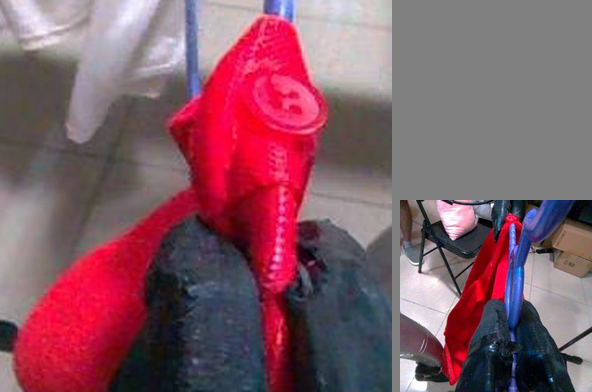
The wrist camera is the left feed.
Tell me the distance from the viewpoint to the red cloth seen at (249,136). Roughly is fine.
The red cloth seen at (249,136) sits about 8 cm away.
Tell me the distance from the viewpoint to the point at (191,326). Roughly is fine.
The point at (191,326) sits about 6 cm away.
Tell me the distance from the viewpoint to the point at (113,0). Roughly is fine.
The point at (113,0) sits about 63 cm away.
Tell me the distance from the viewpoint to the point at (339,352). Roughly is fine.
The point at (339,352) sits about 6 cm away.
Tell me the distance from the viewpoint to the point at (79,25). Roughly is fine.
The point at (79,25) sits about 68 cm away.
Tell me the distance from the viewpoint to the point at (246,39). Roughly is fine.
The point at (246,39) sits about 9 cm away.
